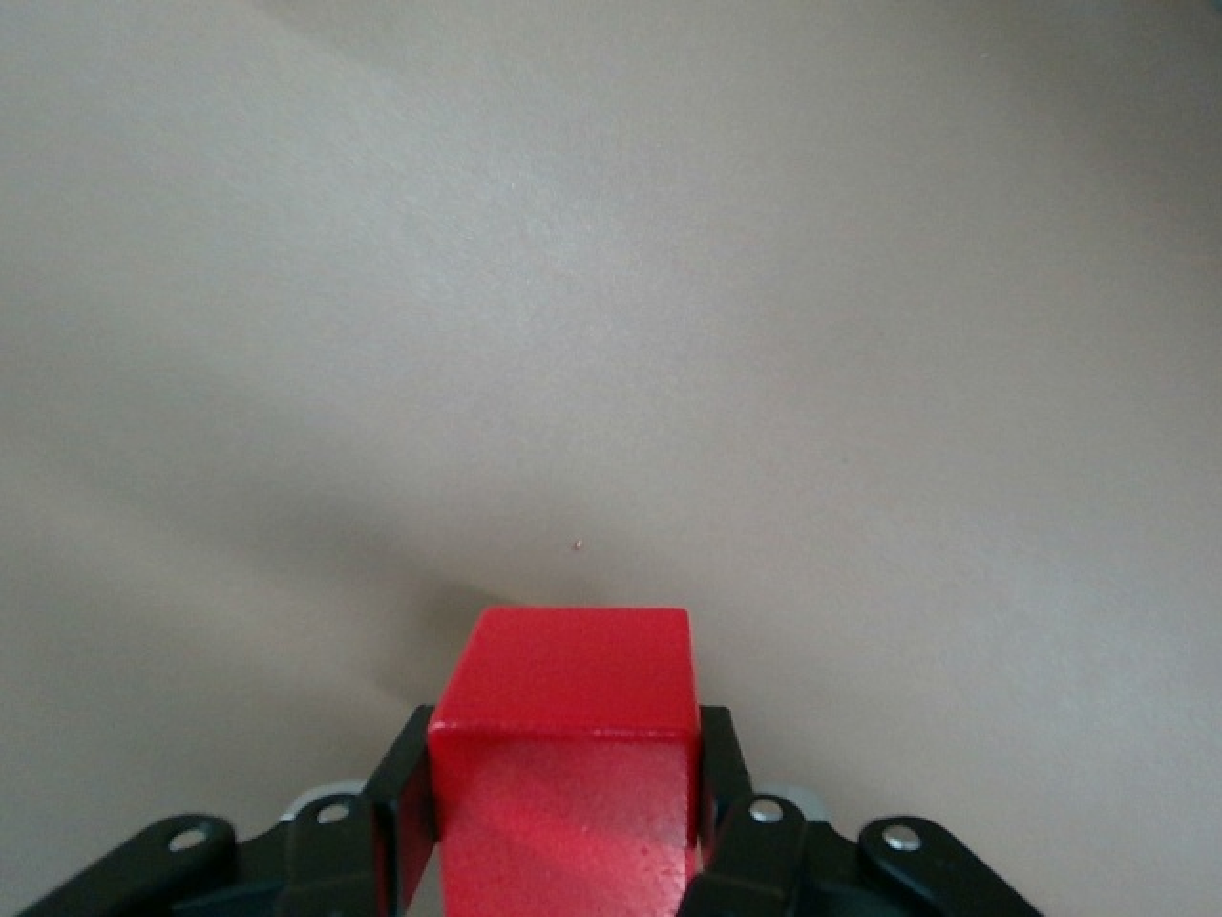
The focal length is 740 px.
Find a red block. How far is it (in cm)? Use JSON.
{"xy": [566, 721], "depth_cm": 13.9}
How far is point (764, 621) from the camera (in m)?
0.307
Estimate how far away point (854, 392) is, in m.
0.303
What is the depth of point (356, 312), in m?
0.278
